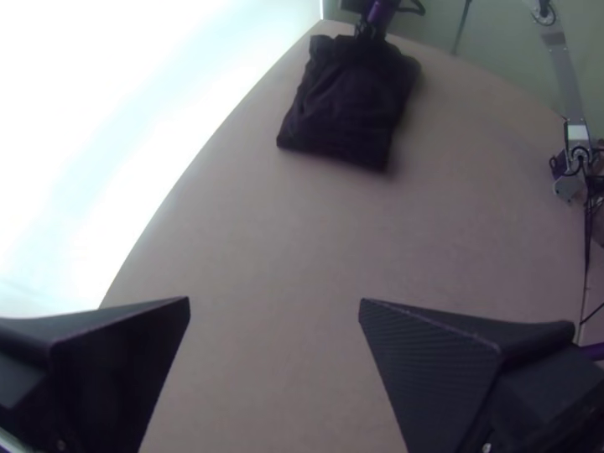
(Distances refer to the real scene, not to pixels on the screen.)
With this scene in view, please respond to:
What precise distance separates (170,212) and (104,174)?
5.78 inches

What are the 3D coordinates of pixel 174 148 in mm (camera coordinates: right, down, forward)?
(-254, -160, 526)

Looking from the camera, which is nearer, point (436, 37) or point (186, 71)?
point (186, 71)

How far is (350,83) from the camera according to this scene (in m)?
0.476

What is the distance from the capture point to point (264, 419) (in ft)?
0.983

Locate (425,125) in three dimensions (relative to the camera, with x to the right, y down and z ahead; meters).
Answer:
(0.231, -0.185, 0.477)

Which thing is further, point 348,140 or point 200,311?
point 348,140

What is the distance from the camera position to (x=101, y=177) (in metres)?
0.403

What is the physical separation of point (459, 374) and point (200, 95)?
0.636 metres

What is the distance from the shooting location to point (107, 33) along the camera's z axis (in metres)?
0.287

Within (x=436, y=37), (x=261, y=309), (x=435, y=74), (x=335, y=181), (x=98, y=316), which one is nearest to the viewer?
(x=98, y=316)

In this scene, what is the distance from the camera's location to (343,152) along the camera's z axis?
43.7 cm

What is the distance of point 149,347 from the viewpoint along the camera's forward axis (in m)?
0.071

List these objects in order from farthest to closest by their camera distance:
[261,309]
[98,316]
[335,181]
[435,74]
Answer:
[435,74] → [335,181] → [261,309] → [98,316]

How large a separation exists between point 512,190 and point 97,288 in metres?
0.770

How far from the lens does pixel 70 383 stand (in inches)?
1.46

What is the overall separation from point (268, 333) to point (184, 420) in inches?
6.77

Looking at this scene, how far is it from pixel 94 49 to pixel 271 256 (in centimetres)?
41.1

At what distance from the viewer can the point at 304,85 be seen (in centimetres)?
50.3

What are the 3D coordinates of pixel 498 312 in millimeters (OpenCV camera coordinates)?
(288, 120, 335)

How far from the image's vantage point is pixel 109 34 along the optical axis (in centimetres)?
29.0

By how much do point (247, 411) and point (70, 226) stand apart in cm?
40.5

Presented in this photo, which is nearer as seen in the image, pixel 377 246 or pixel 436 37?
pixel 377 246
